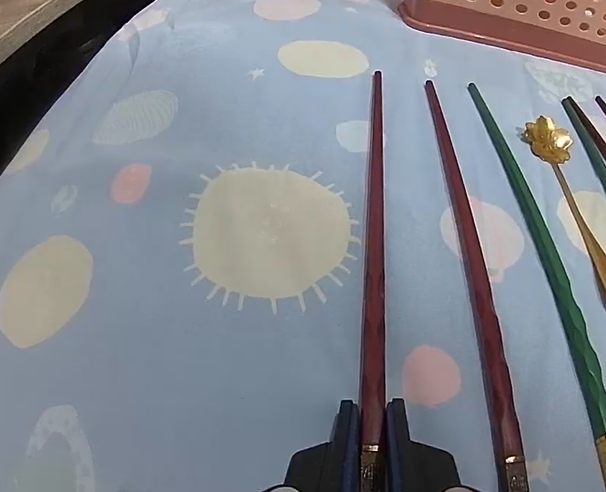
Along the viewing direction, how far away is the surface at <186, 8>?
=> About 0.309 m
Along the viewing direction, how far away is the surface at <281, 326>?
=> About 0.140 m
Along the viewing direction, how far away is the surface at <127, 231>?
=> About 0.166 m
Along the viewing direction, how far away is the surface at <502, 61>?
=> About 0.262 m
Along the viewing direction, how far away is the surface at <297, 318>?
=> About 0.142 m
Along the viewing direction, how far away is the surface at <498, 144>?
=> About 0.199 m
